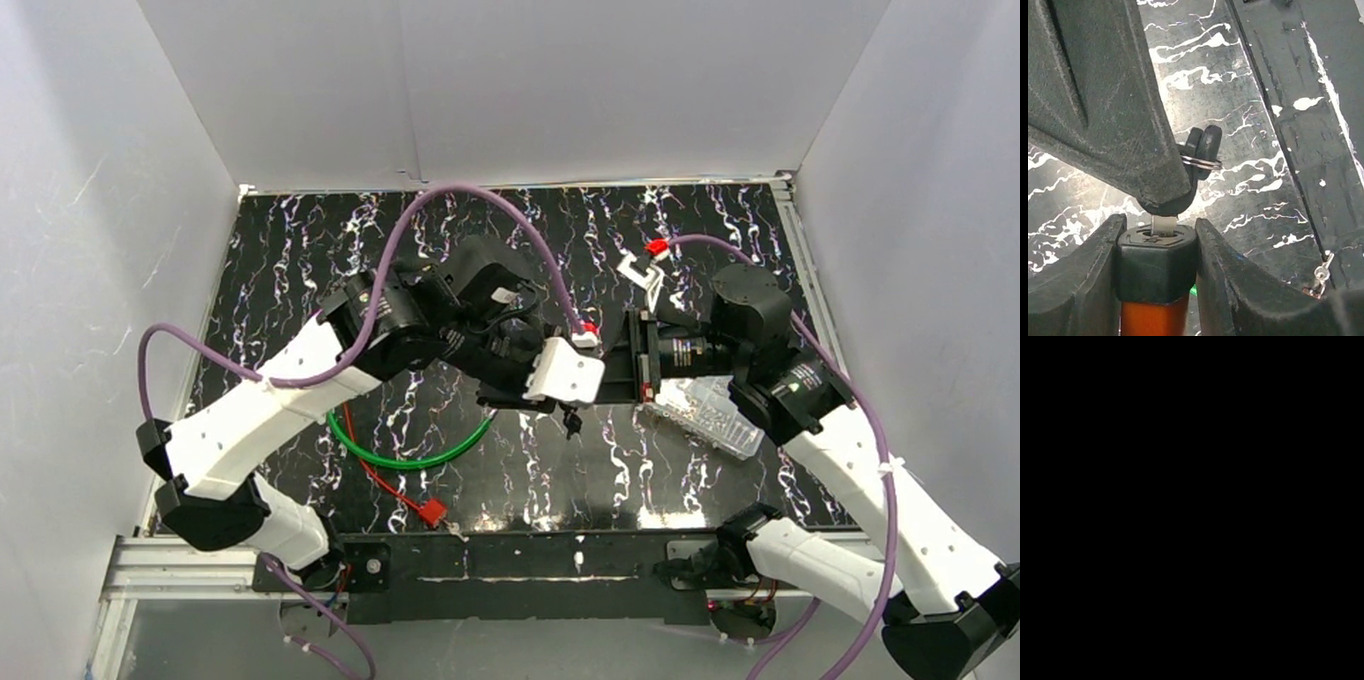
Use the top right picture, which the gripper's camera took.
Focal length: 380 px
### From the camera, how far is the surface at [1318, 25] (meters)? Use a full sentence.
The distance between the lens and the surface at [1318, 25] is 0.429 meters.

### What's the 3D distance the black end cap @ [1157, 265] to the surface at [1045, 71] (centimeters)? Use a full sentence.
Taking depth into account, the black end cap @ [1157, 265] and the surface at [1045, 71] are 6.3 centimeters apart.

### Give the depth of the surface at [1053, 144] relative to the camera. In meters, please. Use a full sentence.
The surface at [1053, 144] is at a depth of 0.100 meters.

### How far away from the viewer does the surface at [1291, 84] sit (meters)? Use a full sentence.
Relative to the camera, the surface at [1291, 84] sits at a depth of 0.435 meters.

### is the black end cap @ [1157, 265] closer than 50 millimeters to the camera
No.

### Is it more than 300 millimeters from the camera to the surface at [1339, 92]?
Yes.

